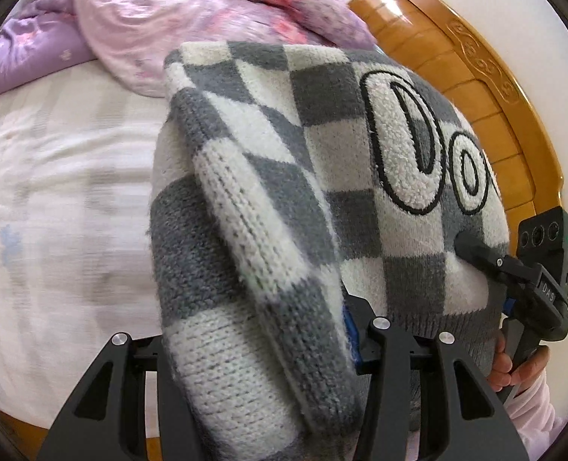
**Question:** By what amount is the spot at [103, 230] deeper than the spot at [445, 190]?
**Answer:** 18.3 centimeters.

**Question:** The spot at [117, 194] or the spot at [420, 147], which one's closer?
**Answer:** The spot at [420, 147].

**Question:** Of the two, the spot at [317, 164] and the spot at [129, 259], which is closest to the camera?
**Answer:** The spot at [317, 164].

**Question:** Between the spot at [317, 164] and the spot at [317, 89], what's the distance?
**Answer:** 5.0 centimeters.

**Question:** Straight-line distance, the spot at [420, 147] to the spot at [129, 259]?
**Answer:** 41.3 centimeters.

